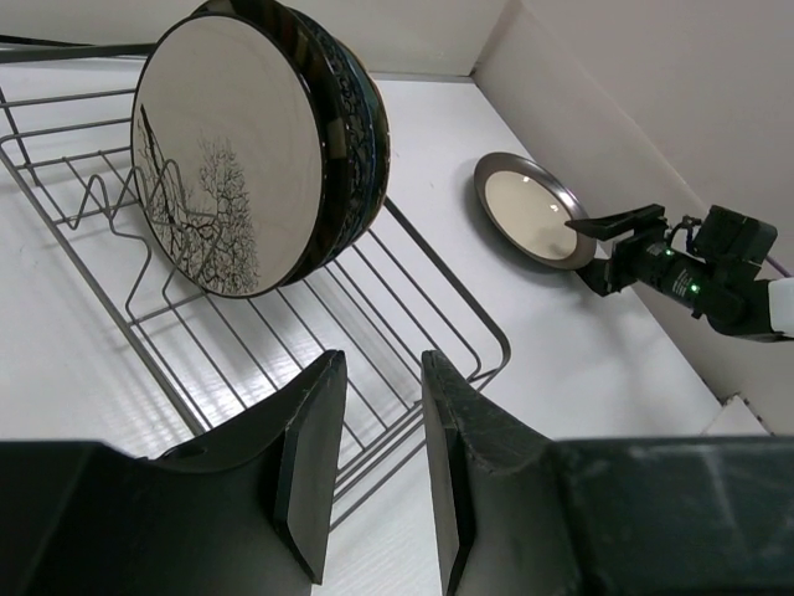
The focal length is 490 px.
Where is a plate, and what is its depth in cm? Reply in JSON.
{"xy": [527, 204], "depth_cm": 74.9}
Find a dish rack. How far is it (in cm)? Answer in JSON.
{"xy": [387, 303], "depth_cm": 53.3}
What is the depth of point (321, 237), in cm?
36.8
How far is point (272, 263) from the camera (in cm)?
38.1
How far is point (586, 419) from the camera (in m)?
0.579
